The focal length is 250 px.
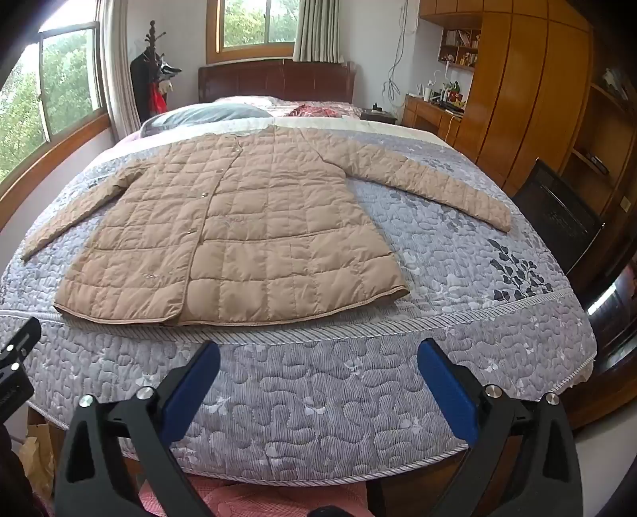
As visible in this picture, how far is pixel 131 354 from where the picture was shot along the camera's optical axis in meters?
0.205

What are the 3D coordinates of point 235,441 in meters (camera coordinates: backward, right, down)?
(-0.172, -0.075, 0.153)

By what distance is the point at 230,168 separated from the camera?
0.438m

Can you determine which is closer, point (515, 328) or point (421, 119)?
point (515, 328)

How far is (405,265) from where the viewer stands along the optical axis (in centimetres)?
32.3

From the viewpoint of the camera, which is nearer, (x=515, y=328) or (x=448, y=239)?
(x=515, y=328)

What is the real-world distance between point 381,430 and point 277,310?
0.527 feet

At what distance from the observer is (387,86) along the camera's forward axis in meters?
2.298

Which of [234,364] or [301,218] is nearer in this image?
[234,364]

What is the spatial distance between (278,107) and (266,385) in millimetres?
2441

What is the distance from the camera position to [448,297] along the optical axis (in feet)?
0.967

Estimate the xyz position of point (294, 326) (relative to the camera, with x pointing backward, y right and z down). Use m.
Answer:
(-0.254, -0.025, 0.058)

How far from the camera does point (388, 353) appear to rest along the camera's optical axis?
0.794ft

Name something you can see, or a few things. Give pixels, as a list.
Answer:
- wardrobe (518,100)

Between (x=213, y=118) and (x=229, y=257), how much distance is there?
1.048 metres

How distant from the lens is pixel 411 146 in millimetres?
659

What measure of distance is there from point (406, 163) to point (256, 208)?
389 millimetres

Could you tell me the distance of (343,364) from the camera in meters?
0.232
